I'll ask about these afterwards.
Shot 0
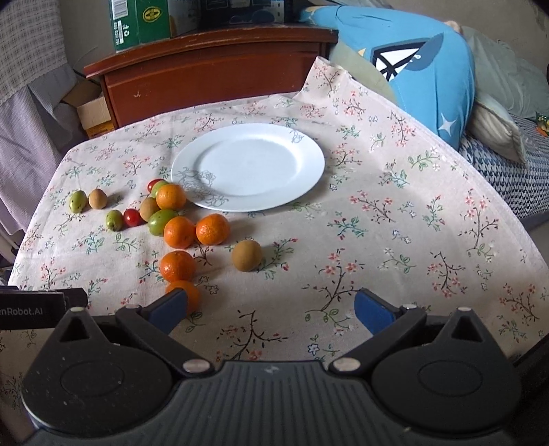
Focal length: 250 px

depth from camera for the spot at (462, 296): about 0.199 meters
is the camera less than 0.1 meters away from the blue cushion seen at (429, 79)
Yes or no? no
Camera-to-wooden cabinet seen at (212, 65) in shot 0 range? about 0.406 meters
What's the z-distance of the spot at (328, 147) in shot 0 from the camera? about 0.381 meters
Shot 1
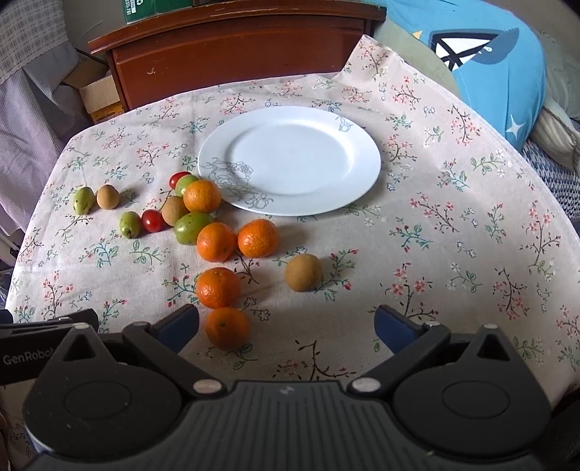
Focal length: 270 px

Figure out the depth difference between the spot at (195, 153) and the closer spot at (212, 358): about 0.140 meters
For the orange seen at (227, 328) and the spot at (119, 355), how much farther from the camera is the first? about 0.093 meters
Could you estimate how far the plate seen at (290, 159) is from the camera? about 0.296 meters
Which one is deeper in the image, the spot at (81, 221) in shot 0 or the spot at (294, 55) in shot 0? the spot at (294, 55) in shot 0
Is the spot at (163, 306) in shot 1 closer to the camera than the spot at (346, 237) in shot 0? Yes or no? yes
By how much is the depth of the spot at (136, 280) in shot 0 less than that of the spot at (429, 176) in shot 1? 0.061 meters
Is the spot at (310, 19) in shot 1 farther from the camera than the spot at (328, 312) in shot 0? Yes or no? yes
